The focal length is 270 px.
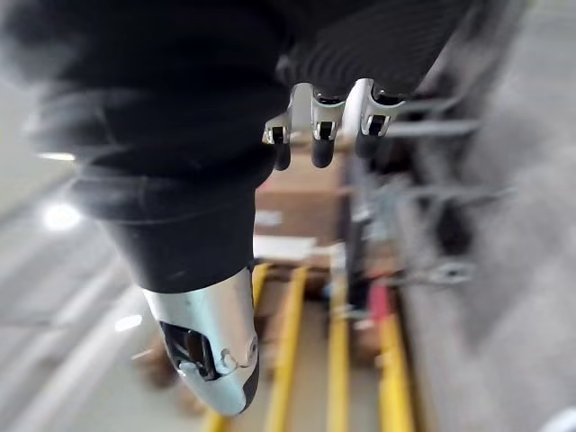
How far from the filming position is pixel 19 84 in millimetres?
48

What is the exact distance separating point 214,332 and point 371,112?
0.115 metres

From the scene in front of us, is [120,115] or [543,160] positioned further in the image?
[543,160]

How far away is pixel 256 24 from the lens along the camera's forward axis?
4.5 cm

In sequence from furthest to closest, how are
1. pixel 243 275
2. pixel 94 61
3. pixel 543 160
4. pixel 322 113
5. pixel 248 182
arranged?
pixel 543 160 → pixel 322 113 → pixel 243 275 → pixel 248 182 → pixel 94 61

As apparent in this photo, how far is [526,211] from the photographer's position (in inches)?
38.19

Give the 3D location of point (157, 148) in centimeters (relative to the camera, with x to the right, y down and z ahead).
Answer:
(-2.3, -1.5, 5.1)

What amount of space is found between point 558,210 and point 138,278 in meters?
1.199

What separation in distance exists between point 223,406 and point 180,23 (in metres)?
0.182

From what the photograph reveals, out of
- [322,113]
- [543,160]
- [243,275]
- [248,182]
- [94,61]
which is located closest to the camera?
[94,61]

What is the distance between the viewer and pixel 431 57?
63mm

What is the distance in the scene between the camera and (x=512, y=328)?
1020mm

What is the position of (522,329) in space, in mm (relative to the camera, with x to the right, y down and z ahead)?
(869, 374, 976)

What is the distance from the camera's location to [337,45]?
0.055 meters

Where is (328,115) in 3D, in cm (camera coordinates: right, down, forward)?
(2.3, -5.3, 13.1)

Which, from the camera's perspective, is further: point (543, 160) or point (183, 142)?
point (543, 160)

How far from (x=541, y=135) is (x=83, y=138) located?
1.291m

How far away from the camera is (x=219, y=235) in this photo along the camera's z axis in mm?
73

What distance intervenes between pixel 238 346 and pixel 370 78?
0.132 metres

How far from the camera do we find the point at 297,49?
54mm

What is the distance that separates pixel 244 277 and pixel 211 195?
1.75 inches

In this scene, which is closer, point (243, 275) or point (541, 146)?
point (243, 275)

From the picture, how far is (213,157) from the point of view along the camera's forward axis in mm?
57
